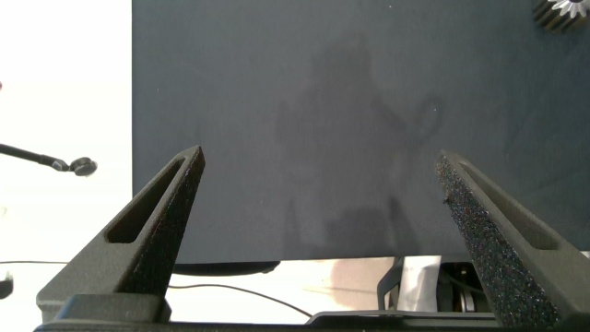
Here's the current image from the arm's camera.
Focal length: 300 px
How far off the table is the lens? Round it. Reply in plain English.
The camera is at 0.32 m.

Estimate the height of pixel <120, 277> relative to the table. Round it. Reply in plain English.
It's 0.25 m up.

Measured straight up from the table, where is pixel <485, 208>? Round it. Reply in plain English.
It's 0.21 m up.

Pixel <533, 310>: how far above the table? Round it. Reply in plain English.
Its height is 0.23 m.

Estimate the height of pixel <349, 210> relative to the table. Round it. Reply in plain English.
Its height is 0.00 m.

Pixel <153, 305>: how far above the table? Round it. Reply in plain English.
It's 0.26 m up.

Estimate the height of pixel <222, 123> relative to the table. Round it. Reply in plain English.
Its height is 0.00 m.

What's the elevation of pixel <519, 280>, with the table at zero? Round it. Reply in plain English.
Its height is 0.23 m.

